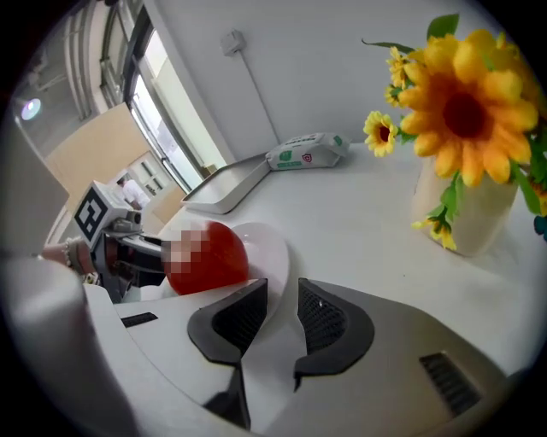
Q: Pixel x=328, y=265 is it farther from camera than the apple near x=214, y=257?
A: Yep.
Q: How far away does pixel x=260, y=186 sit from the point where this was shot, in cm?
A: 29.4 cm.
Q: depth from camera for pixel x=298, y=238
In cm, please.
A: 14.9 cm.
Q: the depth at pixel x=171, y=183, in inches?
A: 45.8 in.
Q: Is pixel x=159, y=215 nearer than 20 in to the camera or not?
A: Nope.
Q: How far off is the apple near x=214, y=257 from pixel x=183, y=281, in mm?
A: 50 mm.
